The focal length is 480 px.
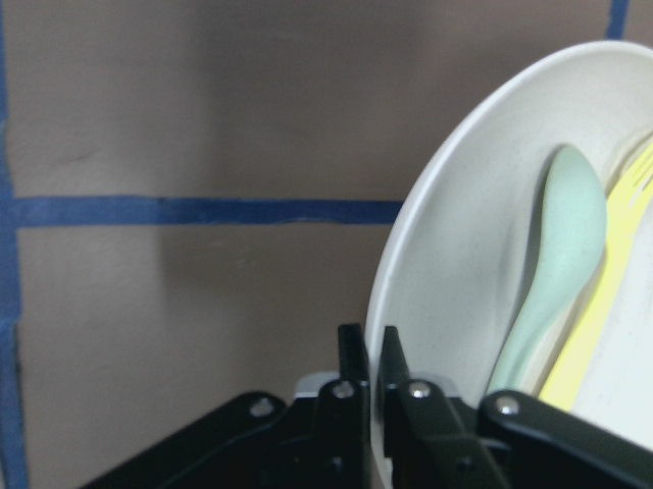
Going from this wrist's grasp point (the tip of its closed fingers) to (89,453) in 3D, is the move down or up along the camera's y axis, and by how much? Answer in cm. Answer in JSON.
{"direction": "down", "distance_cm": 4.5}

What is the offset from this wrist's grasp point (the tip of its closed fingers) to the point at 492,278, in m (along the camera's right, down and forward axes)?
(0.048, -0.025, 0.022)

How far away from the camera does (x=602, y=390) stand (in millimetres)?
229

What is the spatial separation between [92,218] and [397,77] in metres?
0.127

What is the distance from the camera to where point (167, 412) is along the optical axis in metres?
0.193

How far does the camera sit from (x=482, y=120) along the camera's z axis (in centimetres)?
14.5

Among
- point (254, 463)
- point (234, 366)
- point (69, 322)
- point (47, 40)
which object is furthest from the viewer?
point (234, 366)

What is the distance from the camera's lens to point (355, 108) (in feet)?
0.620

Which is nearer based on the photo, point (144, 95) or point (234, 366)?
point (144, 95)

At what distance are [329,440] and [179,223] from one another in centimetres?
11.5

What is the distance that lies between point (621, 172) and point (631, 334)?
87 mm

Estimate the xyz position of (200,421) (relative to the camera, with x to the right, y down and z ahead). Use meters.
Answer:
(-0.029, 0.039, 0.103)

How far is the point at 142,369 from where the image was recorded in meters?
0.186

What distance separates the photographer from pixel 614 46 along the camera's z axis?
0.511 ft

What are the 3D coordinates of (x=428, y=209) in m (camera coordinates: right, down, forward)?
(0.029, -0.011, 0.151)

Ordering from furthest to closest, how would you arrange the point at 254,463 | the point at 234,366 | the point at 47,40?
the point at 234,366
the point at 47,40
the point at 254,463

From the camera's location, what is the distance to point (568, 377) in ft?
0.690

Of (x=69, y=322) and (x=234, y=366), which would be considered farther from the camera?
(x=234, y=366)

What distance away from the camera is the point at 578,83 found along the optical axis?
16.2 cm

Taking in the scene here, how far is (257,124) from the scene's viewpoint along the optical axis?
0.179 metres

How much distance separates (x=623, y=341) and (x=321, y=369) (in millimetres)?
180

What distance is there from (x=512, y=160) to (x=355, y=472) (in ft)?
0.399

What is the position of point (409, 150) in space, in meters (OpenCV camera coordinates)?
(0.031, -0.039, 0.200)

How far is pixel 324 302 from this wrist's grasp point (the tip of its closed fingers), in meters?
0.048

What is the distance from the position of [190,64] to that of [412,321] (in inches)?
4.66

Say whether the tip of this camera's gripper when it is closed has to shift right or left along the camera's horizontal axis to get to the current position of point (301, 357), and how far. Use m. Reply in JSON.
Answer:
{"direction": "left", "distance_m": 0.026}
